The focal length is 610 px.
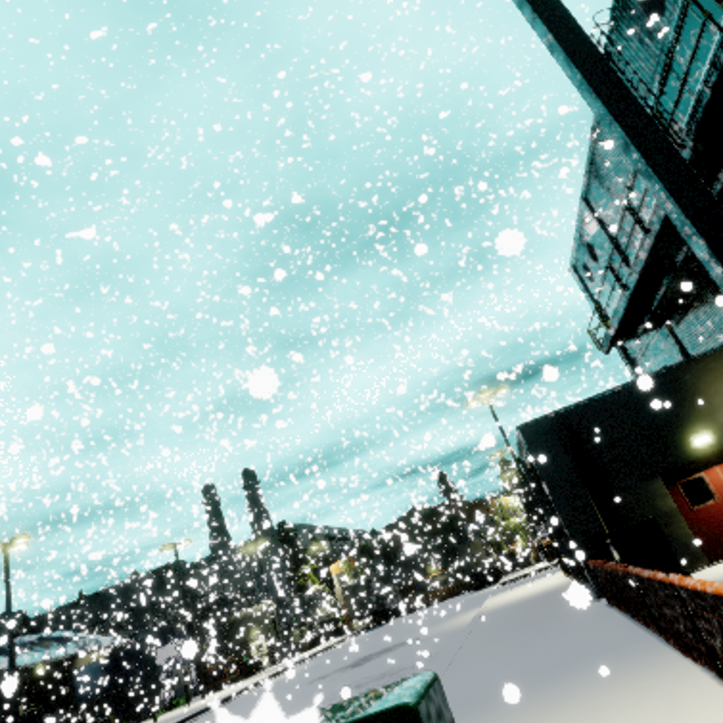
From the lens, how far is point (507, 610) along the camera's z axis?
25189 millimetres

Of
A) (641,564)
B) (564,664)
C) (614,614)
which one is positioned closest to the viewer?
(564,664)

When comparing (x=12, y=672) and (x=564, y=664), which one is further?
(x=12, y=672)

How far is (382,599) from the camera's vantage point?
67823mm

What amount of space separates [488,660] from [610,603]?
3567 mm

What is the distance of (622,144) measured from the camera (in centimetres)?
353

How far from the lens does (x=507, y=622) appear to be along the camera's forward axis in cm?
2102

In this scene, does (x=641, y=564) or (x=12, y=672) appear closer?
(x=641, y=564)

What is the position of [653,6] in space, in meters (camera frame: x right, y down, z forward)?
(8.25, -10.14, 16.58)

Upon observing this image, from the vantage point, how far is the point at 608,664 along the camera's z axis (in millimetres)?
9825

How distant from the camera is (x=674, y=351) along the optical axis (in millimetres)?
27559

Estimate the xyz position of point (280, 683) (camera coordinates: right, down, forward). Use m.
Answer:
(-4.56, 17.10, 36.22)

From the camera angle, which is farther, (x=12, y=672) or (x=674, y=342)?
(x=12, y=672)

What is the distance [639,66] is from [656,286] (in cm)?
731

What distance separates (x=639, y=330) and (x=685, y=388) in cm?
762

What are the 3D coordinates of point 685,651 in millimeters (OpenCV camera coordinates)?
(4071, 3550, 8665)

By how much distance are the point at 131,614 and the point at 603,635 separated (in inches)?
2005

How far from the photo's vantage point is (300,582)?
7767 centimetres

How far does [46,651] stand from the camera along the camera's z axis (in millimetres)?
46320

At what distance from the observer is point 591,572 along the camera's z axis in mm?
18175

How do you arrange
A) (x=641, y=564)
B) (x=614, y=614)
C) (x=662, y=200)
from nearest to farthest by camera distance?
(x=662, y=200), (x=614, y=614), (x=641, y=564)

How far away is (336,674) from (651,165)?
97.4 ft

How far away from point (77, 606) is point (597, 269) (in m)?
50.6
